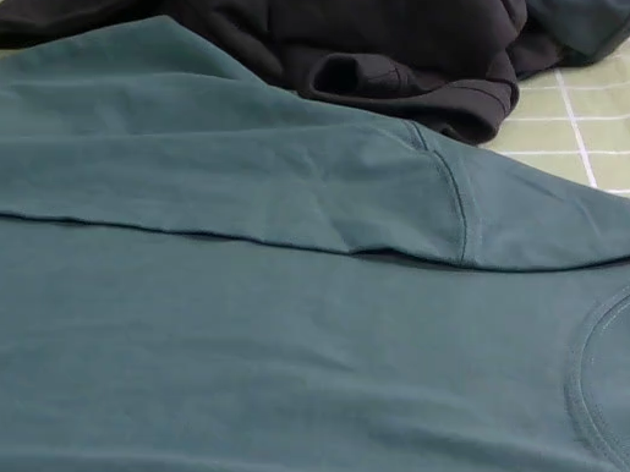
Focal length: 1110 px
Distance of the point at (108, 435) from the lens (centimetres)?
It's about 35.4 centimetres away.
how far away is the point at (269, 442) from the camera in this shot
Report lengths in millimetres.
349 millimetres or so.
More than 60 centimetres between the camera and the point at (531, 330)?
No.
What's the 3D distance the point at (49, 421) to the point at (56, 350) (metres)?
About 0.039 metres apart.
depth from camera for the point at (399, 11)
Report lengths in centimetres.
Looks like 57.6 centimetres.
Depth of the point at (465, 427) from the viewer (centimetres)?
I'd estimate 35.0 centimetres.
